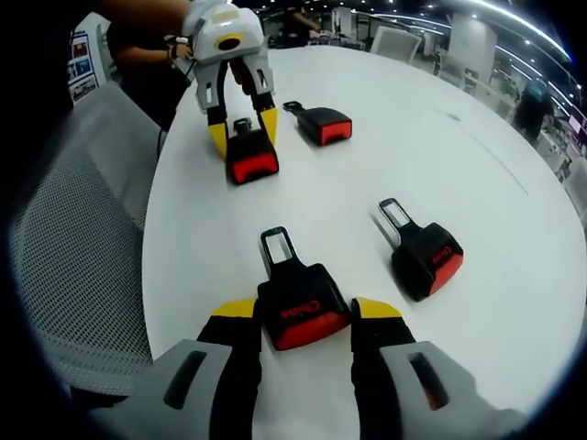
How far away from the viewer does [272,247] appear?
0.482ft

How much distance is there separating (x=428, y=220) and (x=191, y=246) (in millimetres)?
224

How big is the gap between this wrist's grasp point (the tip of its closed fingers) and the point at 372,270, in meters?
0.056

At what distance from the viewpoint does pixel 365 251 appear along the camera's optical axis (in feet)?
0.471

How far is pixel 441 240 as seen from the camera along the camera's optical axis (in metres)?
0.111

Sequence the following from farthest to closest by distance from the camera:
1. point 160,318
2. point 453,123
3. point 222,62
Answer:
point 453,123
point 222,62
point 160,318

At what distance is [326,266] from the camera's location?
0.140 m

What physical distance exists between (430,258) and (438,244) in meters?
0.015

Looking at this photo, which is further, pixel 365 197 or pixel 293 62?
pixel 293 62

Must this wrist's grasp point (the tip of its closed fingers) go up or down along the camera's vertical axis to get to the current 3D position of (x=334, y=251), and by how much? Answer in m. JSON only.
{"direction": "up", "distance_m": 0.034}

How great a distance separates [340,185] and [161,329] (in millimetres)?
215

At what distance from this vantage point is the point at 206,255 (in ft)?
0.499

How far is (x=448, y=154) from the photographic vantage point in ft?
0.694

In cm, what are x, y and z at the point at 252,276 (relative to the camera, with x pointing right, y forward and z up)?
(-3.5, 13.9, -4.6)

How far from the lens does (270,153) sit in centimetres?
18.5

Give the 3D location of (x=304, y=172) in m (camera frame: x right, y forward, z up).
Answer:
(0.005, 0.200, 0.045)

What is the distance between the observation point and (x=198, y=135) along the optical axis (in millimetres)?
283

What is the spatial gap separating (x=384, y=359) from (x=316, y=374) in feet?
0.244

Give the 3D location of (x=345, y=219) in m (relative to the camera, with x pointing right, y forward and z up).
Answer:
(0.039, 0.162, -0.003)

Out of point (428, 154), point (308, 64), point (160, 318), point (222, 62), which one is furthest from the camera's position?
point (308, 64)

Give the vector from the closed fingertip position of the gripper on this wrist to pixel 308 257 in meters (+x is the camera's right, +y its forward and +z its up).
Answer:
(0.003, 0.020, 0.030)

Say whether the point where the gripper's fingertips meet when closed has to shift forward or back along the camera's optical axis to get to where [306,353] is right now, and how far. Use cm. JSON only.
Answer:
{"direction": "back", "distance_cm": 2.2}

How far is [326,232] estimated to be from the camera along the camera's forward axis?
157 mm

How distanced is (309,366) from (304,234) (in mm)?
102

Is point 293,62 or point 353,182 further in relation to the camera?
point 293,62

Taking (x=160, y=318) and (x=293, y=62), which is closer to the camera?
(x=160, y=318)

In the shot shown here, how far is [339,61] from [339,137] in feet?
2.270
